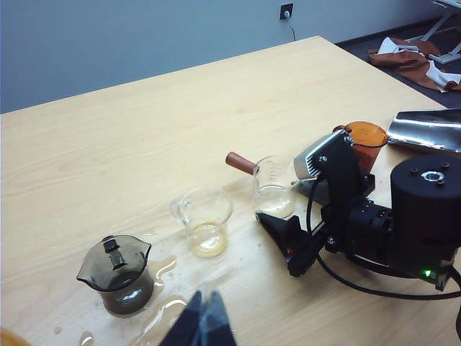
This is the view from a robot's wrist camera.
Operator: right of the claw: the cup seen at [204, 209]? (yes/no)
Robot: No
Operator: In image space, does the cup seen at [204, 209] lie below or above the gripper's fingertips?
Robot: The cup seen at [204, 209] appears above the gripper's fingertips in the picture.
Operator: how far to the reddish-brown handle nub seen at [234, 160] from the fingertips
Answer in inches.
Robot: 13.6 inches away.
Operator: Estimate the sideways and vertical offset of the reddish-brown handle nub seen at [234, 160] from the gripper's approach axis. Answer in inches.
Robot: You'd move 0.1 inches right and 4.6 inches down.
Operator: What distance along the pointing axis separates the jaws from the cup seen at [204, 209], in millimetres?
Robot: Around 289 millimetres forward.
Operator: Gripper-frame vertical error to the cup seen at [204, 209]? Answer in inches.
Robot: The gripper should go 6.7 inches down.
